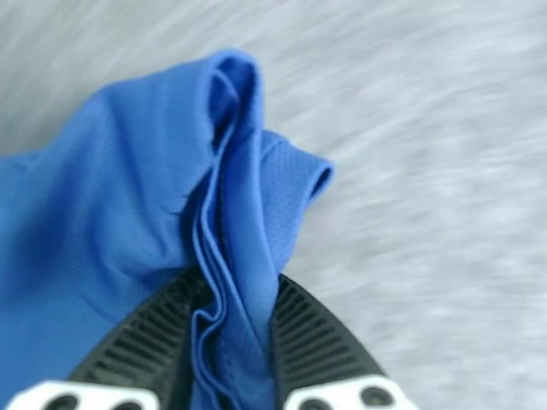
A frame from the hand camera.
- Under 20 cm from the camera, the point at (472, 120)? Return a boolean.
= true
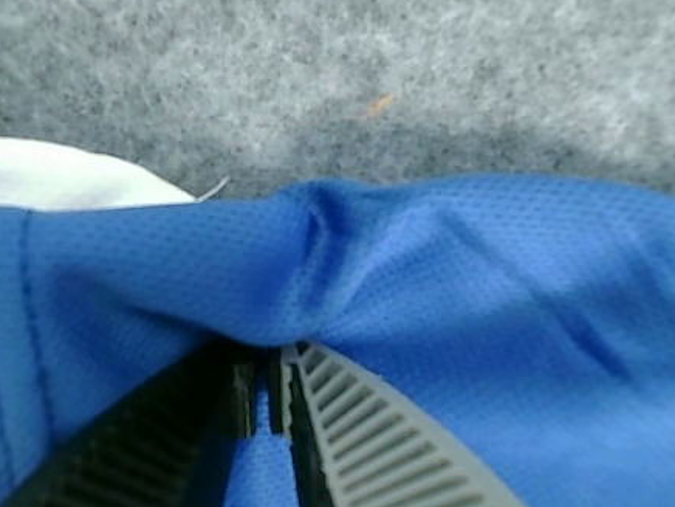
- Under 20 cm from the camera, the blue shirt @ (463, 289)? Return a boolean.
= true
